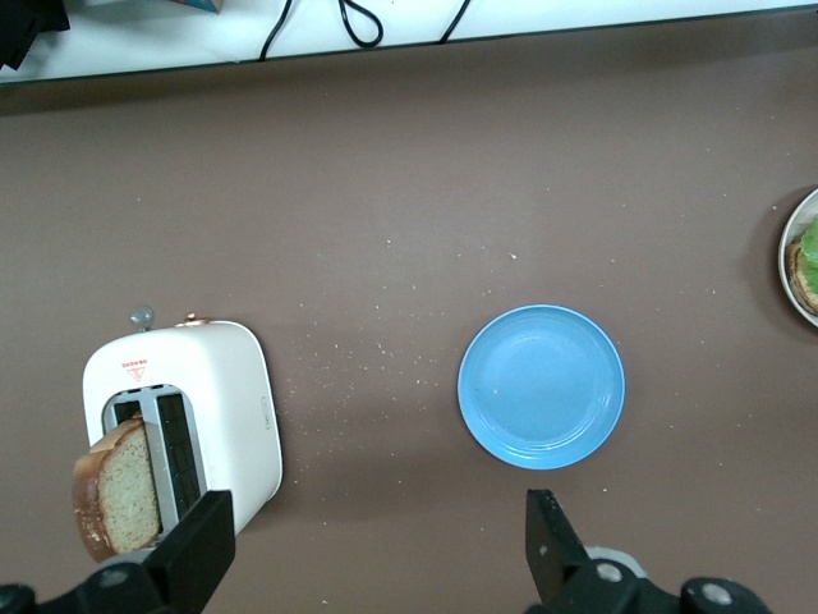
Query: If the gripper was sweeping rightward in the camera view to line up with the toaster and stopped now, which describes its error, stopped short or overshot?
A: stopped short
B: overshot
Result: B
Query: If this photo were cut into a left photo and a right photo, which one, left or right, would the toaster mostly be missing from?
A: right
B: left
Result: A
